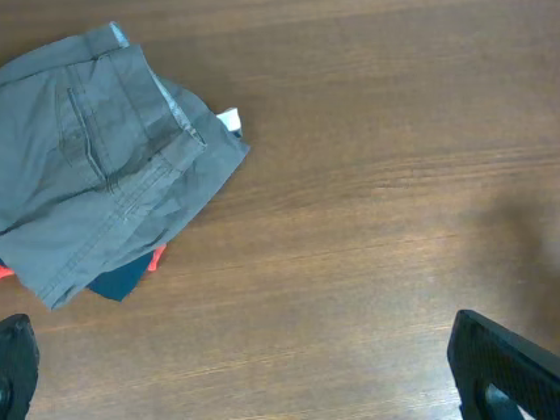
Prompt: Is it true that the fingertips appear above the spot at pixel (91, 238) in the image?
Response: No.

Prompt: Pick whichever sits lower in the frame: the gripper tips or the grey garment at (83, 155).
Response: In the frame, the gripper tips appear lower than the grey garment at (83, 155).

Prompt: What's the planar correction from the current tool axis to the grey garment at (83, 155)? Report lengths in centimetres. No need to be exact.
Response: You'd move 17 cm to the left and 9 cm down.

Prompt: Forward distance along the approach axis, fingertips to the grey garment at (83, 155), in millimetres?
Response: I'd say 337 mm.

